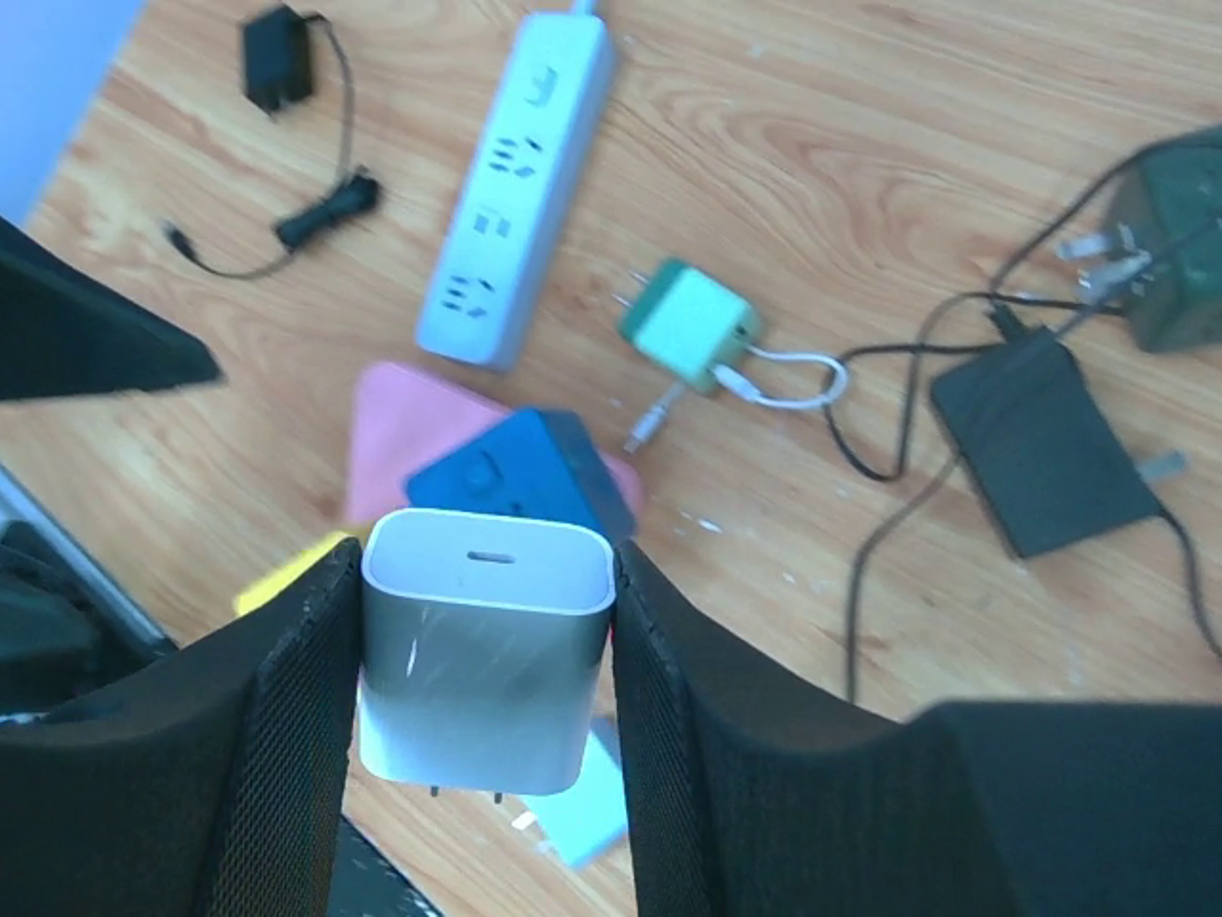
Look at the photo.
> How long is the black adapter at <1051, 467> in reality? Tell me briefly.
It's 0.071 metres long.
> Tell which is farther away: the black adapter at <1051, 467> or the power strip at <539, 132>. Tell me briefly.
The power strip is farther.
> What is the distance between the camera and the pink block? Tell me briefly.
That's 0.363 metres.
